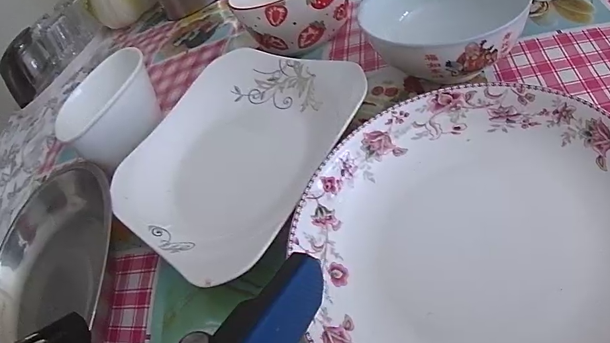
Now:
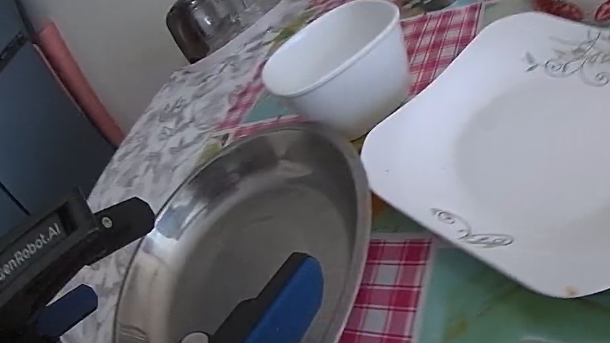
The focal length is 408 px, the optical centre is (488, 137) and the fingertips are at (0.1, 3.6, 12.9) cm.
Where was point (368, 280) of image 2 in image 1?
[123, 287]
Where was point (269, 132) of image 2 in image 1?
[62, 174]
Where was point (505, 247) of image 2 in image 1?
[185, 251]
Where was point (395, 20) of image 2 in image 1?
[140, 67]
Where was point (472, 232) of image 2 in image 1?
[169, 241]
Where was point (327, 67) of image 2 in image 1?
[91, 115]
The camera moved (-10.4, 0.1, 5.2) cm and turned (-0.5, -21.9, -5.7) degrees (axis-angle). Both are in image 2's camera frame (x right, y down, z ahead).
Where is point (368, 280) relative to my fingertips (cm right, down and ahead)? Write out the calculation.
In image 1: (123, 287)
Lens distortion: too large to triangulate
Depth ≈ 20.1 cm
Right of the camera ≈ -6.4 cm
Down from the camera ≈ 7.6 cm
Offset = (right, down, depth) - fingertips = (-6.4, 7.6, 20.1) - (0.1, 3.6, 12.9) = (-6.5, 4.0, 7.2) cm
Would the fingertips close on that exact spot? no
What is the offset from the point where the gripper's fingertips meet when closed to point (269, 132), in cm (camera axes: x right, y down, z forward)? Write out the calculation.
In image 1: (62, 174)
Lens distortion: too large to triangulate
Depth ≈ 27.1 cm
Right of the camera ≈ -16.2 cm
Down from the camera ≈ -0.3 cm
Offset = (right, down, depth) - fingertips = (-16.2, -0.3, 27.1) - (0.1, 3.6, 12.9) = (-16.3, -3.9, 14.2) cm
Would the fingertips close on that exact spot? no
